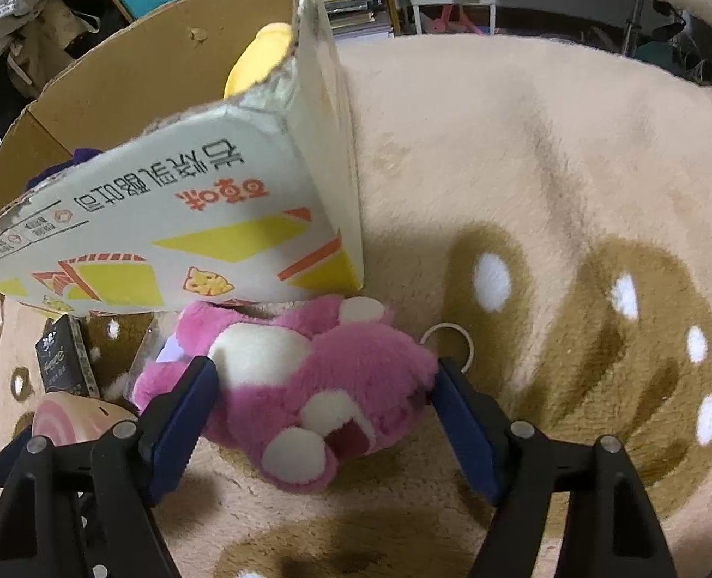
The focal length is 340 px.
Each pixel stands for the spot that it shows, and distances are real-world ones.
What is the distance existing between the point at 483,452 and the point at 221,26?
229 mm

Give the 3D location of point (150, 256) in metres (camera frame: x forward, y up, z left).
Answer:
(0.107, 0.011, 0.076)

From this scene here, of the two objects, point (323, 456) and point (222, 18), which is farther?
point (222, 18)

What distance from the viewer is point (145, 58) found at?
0.472 feet

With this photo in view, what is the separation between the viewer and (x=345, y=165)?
5.08 inches

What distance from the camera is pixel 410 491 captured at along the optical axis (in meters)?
0.12

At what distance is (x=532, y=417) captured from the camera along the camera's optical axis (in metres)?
0.12

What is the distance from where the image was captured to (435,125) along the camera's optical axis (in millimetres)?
189

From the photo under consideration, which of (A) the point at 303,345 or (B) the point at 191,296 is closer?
(A) the point at 303,345

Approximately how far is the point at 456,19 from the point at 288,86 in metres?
1.08

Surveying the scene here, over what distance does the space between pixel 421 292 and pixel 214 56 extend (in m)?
0.18

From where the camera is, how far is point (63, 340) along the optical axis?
0.515ft

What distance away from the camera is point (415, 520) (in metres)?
0.12

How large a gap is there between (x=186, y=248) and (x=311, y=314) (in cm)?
5.4

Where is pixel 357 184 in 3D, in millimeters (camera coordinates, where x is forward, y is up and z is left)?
(178, 57, -1)

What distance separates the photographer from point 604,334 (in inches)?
4.98

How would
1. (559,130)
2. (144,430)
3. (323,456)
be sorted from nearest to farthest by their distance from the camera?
(144,430), (323,456), (559,130)

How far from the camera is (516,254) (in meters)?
0.15

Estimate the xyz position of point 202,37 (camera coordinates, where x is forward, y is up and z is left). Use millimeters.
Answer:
(142, 148, 87)

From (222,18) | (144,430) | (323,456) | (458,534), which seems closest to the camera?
(144,430)

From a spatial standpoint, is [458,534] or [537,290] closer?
[458,534]

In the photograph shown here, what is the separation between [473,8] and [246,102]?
110.4 cm

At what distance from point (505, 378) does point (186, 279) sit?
0.14 m
